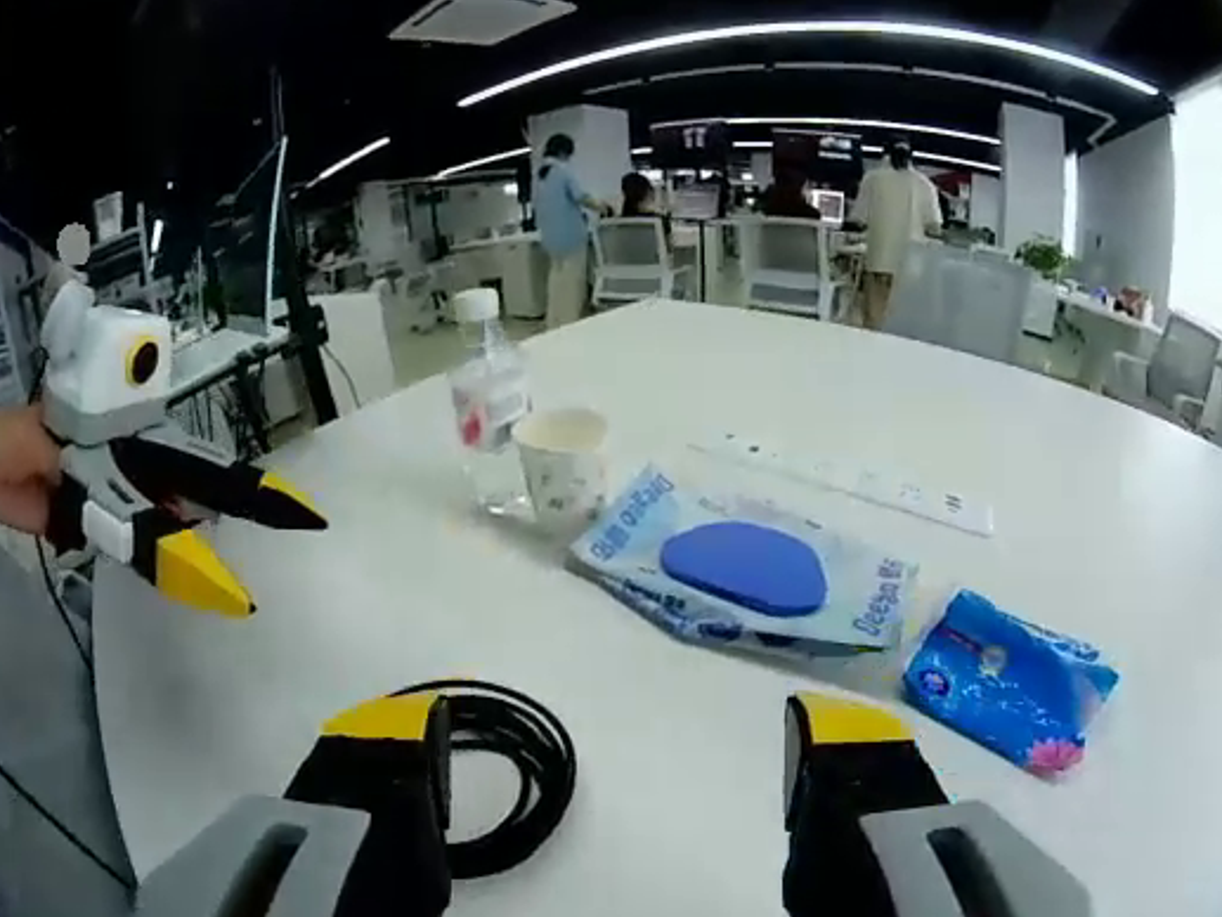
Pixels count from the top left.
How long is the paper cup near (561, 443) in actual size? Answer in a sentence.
Lengthwise, the paper cup near (561, 443) comes in at around 8.9 cm.
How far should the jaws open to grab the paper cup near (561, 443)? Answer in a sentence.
The true width of the paper cup near (561, 443) is 5.3 cm.
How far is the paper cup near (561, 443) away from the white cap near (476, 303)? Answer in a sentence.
Measured point to point, the paper cup near (561, 443) and the white cap near (476, 303) are 11.5 cm apart.
